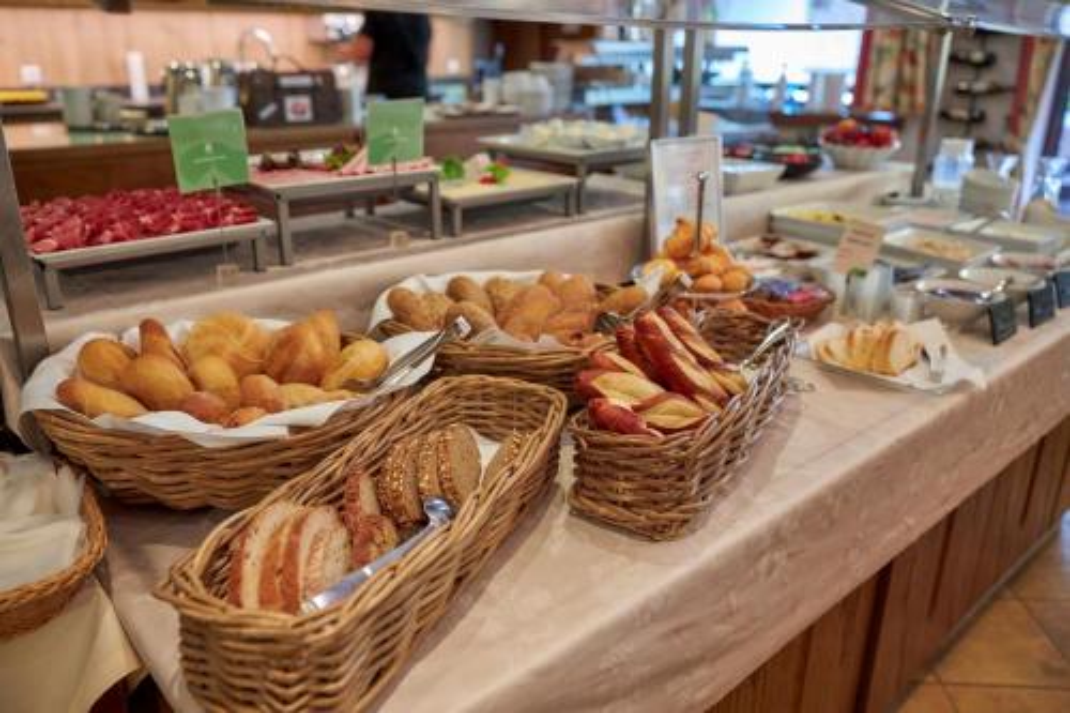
**Question:** What's the range from the camera to the wicker basket at x=384, y=600? Tell me briefly.
**Answer:** I'd estimate 100.2 cm.

**Question:** The length of the white paper liner at x=187, y=422 is what? Tell me briefly.
**Answer:** I'd say 39.2 cm.

**Question:** Tell me the actual length of the bread roll at x=97, y=399. Tell me briefly.
**Answer:** My estimate is 8.8 cm.

